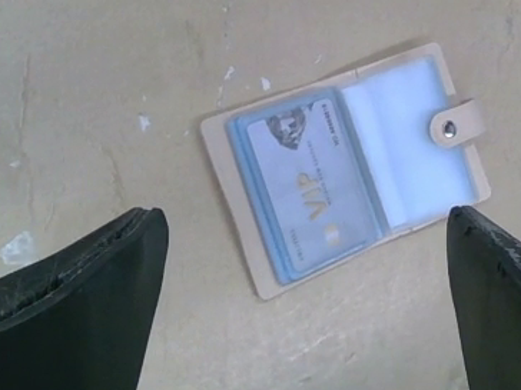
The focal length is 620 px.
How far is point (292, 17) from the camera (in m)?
0.364
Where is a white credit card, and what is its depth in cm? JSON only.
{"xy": [299, 140], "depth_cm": 34.7}
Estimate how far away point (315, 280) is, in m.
0.352
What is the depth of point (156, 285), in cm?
14.0
